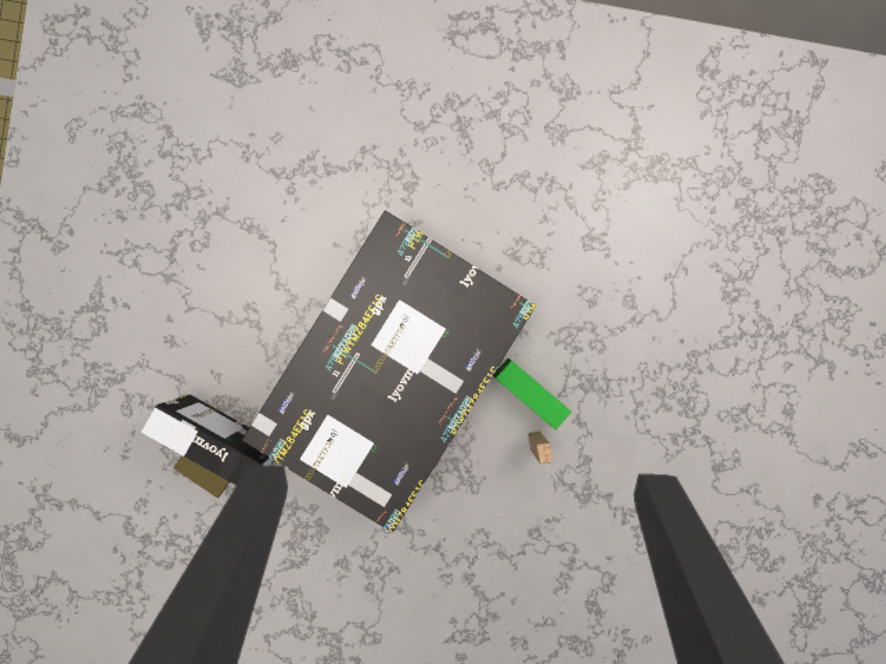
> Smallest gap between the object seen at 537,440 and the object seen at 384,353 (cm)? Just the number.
7
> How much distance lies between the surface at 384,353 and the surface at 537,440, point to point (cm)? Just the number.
16
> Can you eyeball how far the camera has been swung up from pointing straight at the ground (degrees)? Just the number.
2
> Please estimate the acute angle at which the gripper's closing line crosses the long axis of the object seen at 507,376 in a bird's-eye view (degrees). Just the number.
40
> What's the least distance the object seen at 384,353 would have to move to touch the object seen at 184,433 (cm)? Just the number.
1
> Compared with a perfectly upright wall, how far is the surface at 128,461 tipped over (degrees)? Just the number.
90
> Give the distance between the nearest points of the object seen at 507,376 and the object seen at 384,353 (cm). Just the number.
1
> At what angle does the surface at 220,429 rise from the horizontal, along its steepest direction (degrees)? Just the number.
90
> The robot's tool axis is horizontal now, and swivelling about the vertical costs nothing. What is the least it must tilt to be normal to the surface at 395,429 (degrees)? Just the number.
90
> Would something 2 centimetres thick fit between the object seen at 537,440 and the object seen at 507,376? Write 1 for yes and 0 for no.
0
